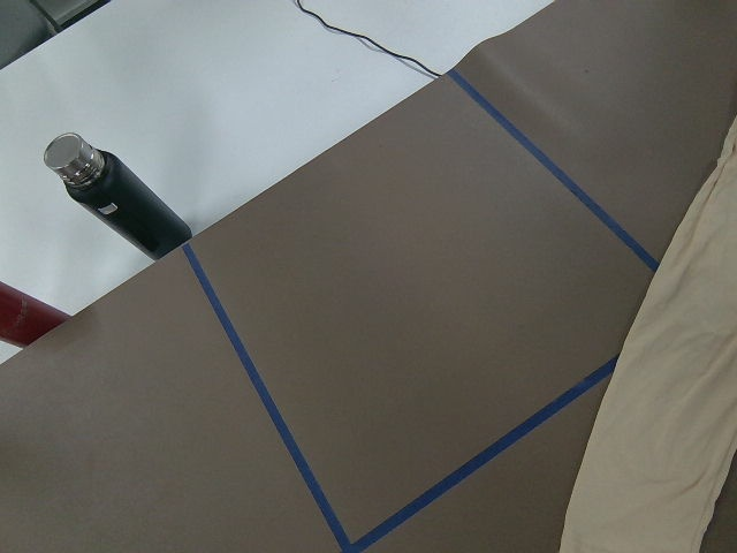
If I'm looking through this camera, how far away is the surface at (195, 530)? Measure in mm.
It's roughly 523 mm from the lens.
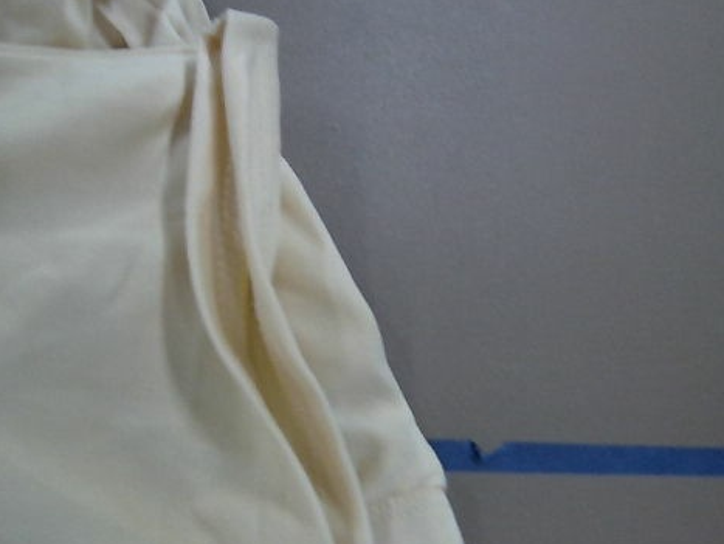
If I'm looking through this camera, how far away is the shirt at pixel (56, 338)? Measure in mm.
It's roughly 198 mm from the lens.
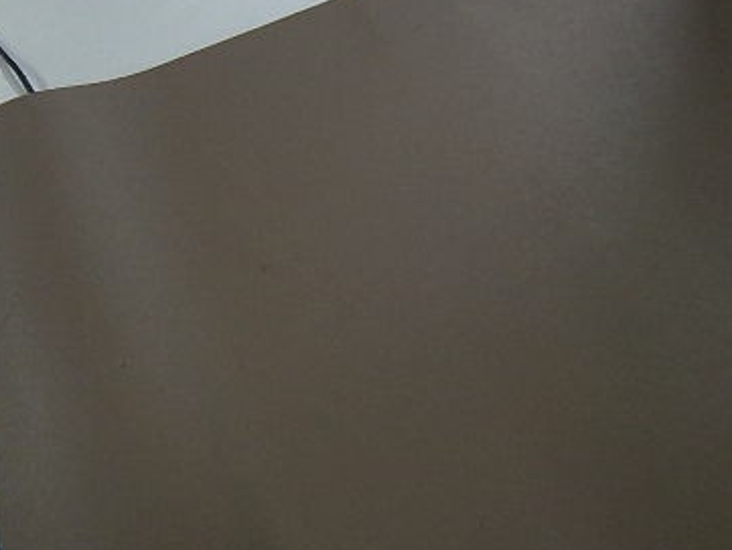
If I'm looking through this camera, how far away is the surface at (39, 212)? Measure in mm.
It's roughly 384 mm from the lens.
